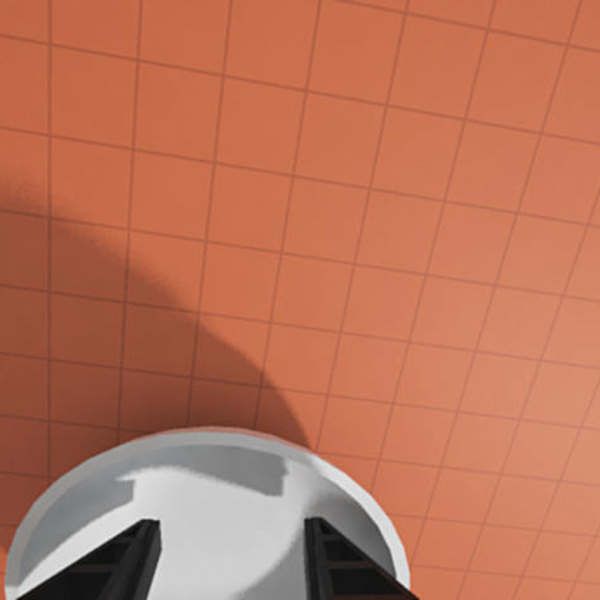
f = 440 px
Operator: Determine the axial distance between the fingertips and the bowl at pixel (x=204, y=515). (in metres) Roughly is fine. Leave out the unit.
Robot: 0.01
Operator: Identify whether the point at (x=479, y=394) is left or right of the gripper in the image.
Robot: right
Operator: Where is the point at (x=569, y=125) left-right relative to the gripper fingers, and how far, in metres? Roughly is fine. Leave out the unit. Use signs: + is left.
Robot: -0.08
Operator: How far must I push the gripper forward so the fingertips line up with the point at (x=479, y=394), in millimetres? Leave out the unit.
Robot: 14
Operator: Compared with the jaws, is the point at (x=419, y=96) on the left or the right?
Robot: right
